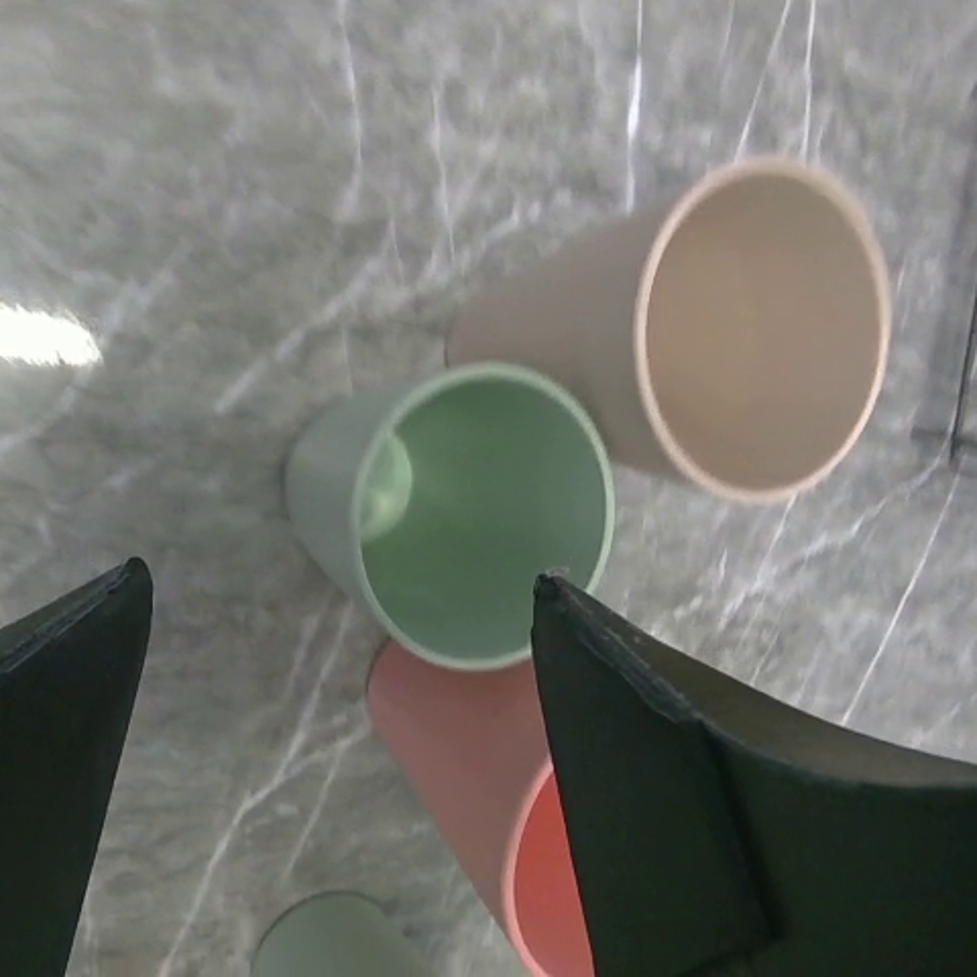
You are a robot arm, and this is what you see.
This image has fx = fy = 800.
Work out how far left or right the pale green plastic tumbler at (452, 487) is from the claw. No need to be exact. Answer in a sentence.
The lateral shift required before the jaws line up with the pale green plastic tumbler at (452, 487) is 3 centimetres to the right.
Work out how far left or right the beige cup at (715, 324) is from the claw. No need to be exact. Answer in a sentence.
The lateral shift required before the jaws line up with the beige cup at (715, 324) is 12 centimetres to the right.
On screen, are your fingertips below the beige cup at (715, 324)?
Yes.
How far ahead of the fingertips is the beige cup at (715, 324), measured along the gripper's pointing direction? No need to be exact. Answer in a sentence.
In the gripper's forward direction, the gap from the tips to the beige cup at (715, 324) measures 13 centimetres.
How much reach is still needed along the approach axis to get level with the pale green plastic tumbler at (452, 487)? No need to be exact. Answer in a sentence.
In the pointing direction, the distance still to close between the jaws and the pale green plastic tumbler at (452, 487) is 10 centimetres.
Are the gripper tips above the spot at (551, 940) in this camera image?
Yes.
